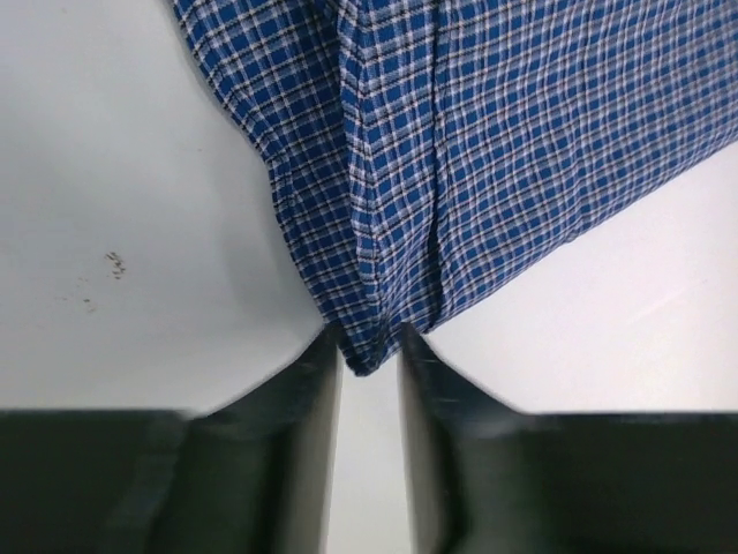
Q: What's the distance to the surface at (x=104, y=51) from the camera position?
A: About 4.5 inches.
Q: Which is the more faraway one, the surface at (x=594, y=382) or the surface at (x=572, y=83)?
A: The surface at (x=594, y=382).
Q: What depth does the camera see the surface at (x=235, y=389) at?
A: About 6.6 inches.
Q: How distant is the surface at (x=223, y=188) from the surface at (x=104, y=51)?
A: About 1.8 inches.
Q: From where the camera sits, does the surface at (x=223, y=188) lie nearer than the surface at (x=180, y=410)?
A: Yes.
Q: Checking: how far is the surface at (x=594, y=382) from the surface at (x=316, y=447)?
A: About 8.0 inches.
